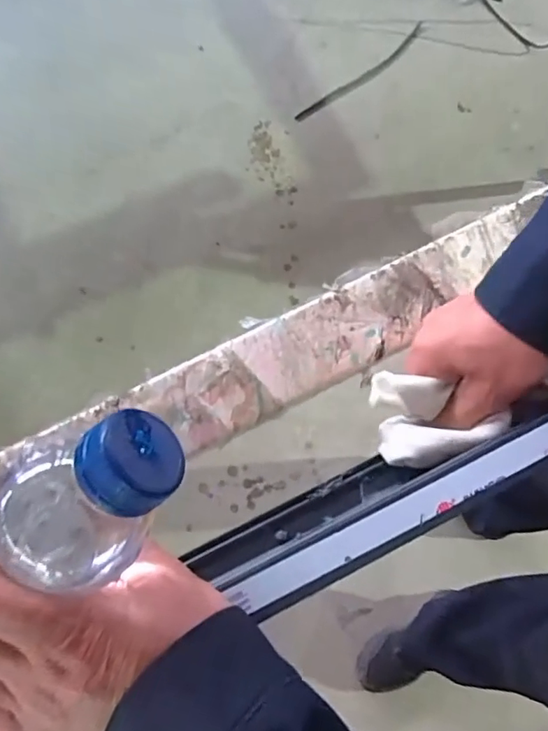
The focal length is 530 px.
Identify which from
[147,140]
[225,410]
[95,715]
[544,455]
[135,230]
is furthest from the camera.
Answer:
[147,140]

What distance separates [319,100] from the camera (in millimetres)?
1446

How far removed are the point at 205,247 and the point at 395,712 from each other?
3.467 ft

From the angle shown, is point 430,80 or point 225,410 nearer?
point 225,410

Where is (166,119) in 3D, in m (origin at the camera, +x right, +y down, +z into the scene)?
(-0.282, -0.646, 1.403)

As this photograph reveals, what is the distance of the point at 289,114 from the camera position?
1419mm

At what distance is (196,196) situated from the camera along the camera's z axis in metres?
1.285

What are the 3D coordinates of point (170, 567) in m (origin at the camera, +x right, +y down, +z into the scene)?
(-0.050, 0.097, 0.257)

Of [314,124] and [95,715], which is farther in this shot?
[314,124]

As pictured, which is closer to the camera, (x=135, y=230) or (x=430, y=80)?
(x=135, y=230)

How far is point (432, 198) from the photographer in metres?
1.357

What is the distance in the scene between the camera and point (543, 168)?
4.549 ft

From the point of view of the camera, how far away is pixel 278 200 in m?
1.332

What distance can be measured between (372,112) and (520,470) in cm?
135.4

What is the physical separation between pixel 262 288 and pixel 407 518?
1.020 m

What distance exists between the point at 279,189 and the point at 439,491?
1167 mm

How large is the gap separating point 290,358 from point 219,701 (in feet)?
0.740

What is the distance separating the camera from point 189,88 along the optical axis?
1431 mm

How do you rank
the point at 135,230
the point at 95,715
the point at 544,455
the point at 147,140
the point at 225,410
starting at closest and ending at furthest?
the point at 95,715, the point at 544,455, the point at 225,410, the point at 135,230, the point at 147,140

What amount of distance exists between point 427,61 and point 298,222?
636mm

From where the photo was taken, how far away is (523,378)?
1.019ft

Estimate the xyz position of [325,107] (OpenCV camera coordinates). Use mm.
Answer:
(137, -685, 1421)

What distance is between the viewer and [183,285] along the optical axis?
1266mm
